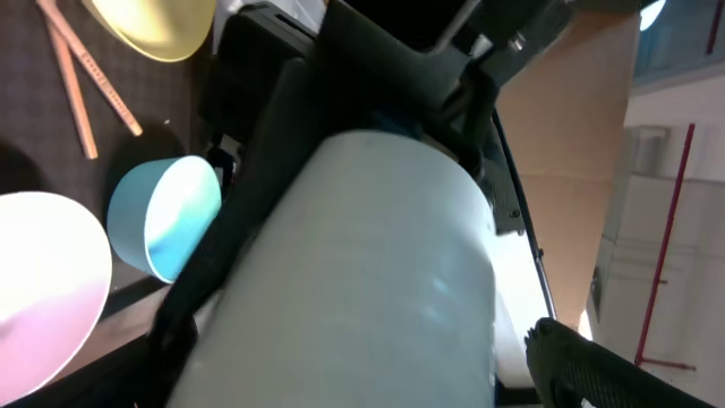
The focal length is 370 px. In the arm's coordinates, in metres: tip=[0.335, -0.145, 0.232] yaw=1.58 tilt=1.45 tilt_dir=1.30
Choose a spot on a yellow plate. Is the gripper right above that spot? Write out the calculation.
Yellow plate: pixel (162, 26)
Going straight down, the gripper lands: left of the image
Error right in the image ≈ 0.287 m
Error up in the image ≈ -0.018 m
Image right, in the arm's axes = (cos(yaw), sin(yaw)) = (cos(1.58), sin(1.58)) = (-0.009, 1.000)
Image up, in the arm's axes = (-sin(yaw), cos(yaw)) = (-1.000, -0.009)
Move = error right * image right + error up * image up = 0.287 * (-0.009, 1.000) + (-0.018) * (-1.000, -0.009) = (0.015, 0.287) m
Goal = tip + move = (0.335, -0.145) + (0.015, 0.287) = (0.350, 0.142) m
Length of the move = sqrt(0.015^2 + 0.287^2) = 0.287 m
Lined up (within 0.02 m)? 0.287 >= 0.02, so no
